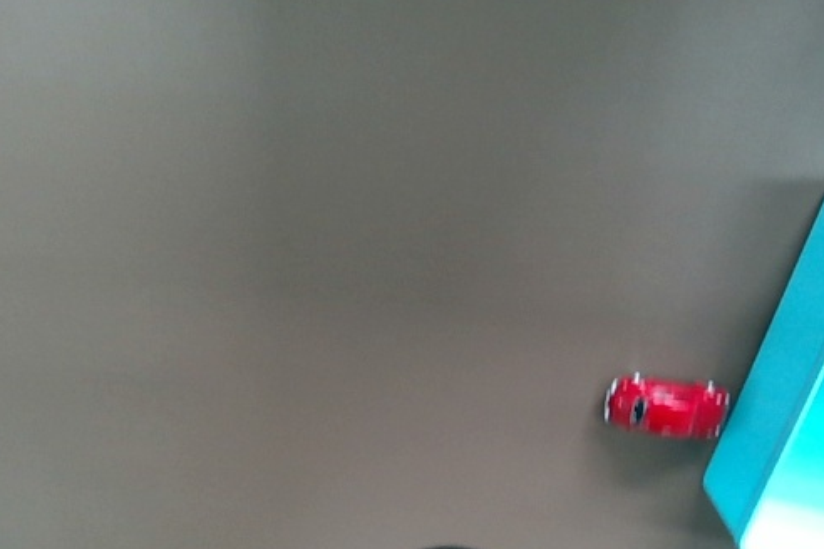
**What's the actual width across the toy located at (664, 407)? Tell me briefly.**
4.2 cm

**What's the biggest dimension of the toy located at (664, 407)? Tell me briefly.**
Looks like 8.8 cm.

**Range to the turquoise box located at (799, 402)? Tell me briefly.**
41.3 cm, roughly.

